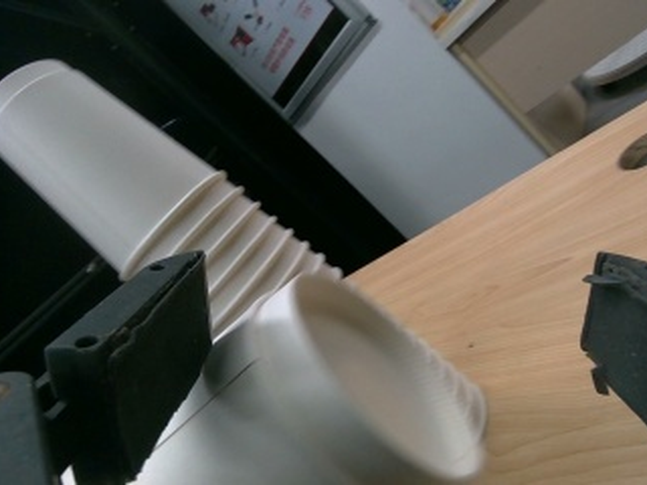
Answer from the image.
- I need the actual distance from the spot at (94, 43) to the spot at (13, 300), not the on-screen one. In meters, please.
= 0.889
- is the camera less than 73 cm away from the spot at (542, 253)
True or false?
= true
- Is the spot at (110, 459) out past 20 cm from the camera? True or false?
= false
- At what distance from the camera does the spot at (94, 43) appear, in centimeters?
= 154.7
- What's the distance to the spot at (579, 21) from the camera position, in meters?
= 1.237
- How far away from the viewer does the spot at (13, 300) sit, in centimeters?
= 124.5
